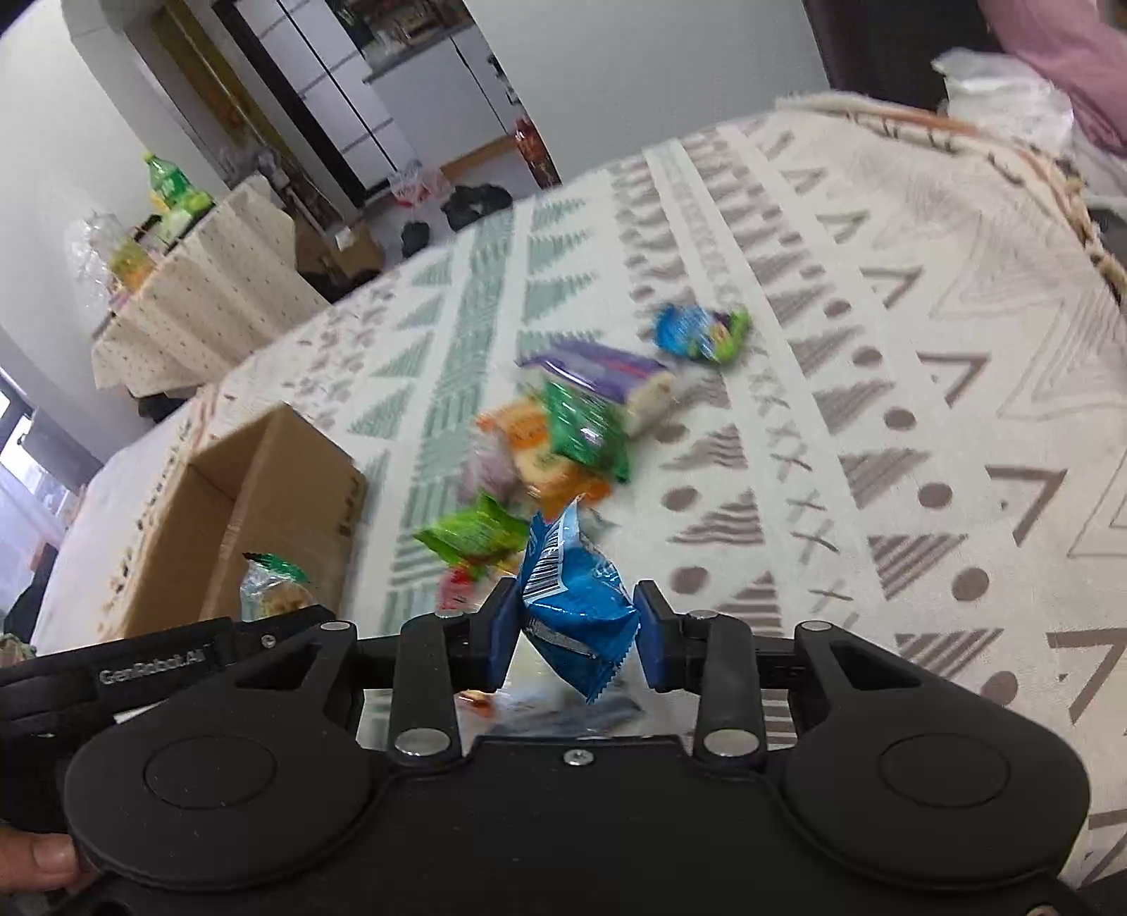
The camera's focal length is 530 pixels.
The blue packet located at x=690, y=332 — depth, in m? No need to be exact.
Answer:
0.30 m.
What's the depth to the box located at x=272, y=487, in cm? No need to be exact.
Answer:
28 cm.
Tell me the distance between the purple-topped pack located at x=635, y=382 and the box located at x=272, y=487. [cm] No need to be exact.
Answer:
22 cm.
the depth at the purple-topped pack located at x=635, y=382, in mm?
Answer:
279 mm.
